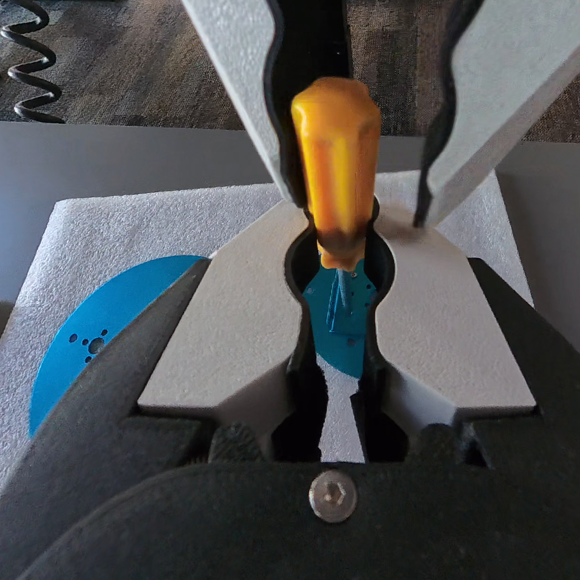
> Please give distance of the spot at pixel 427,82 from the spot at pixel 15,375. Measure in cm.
131.2 cm.
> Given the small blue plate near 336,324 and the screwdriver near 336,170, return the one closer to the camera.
The screwdriver.
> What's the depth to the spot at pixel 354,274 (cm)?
20.3 cm.
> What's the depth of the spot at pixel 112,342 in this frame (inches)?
3.3 in.
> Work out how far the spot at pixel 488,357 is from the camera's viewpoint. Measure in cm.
7.0 cm.
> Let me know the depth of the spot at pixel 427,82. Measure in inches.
45.4 in.
